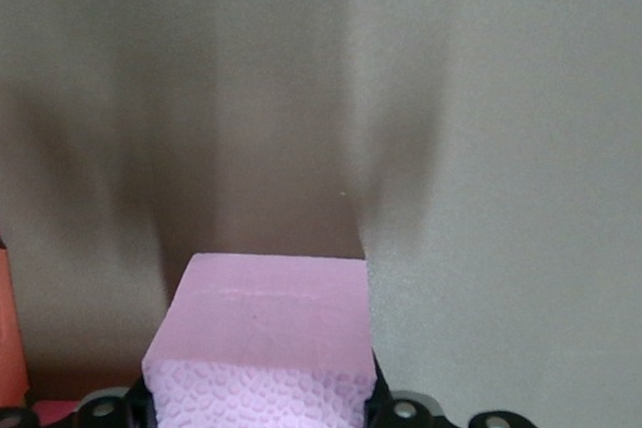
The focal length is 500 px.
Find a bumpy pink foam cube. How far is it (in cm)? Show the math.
Pixel: (259, 369)
Opposite edges: (145, 375), (374, 375)
Span in the image = 374 - 145 = 229 px
True span ~ 5.4 cm
Depth = focal length * true span / span in the image = 500 * 5.4 / 229 = 11.8 cm
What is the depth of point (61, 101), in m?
0.155
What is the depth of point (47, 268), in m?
0.175
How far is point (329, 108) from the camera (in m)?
0.155
